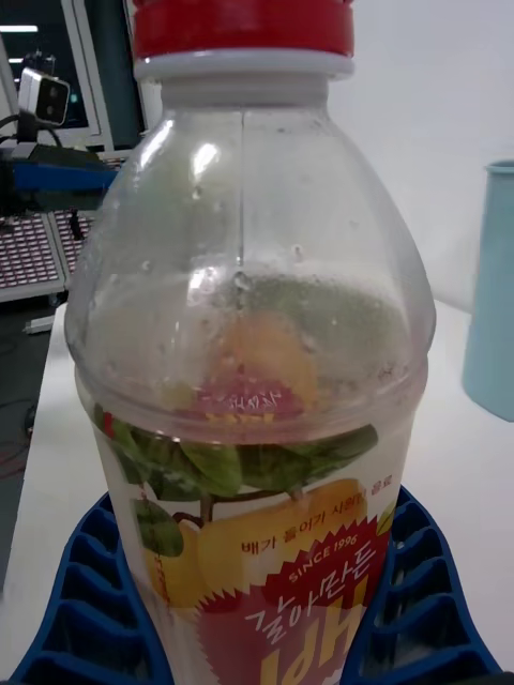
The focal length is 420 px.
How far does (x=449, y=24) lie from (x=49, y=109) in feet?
1.722

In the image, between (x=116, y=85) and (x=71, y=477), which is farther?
(x=116, y=85)

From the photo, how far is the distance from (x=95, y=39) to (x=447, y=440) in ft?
11.003

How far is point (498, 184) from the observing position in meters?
0.348

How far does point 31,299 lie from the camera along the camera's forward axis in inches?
138.14

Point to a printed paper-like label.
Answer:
(269, 578)

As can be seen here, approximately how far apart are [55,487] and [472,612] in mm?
328

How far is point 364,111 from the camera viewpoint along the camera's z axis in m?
0.764

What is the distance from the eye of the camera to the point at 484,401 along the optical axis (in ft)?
1.368

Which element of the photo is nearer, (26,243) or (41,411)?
(41,411)

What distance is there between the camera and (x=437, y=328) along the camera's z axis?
0.598m

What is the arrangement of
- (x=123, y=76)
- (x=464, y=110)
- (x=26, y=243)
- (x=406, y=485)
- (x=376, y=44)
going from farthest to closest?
1. (x=26, y=243)
2. (x=123, y=76)
3. (x=376, y=44)
4. (x=464, y=110)
5. (x=406, y=485)

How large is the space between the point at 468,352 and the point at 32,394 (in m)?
2.306

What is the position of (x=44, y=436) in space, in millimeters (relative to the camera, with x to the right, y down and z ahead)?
(-218, 95, 437)

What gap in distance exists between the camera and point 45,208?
424 mm

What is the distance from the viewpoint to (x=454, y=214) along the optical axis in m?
0.624

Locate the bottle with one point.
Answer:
(252, 353)

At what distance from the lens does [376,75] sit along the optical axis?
0.711 metres

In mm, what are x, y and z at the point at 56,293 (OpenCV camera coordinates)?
(-1644, -434, 3508)
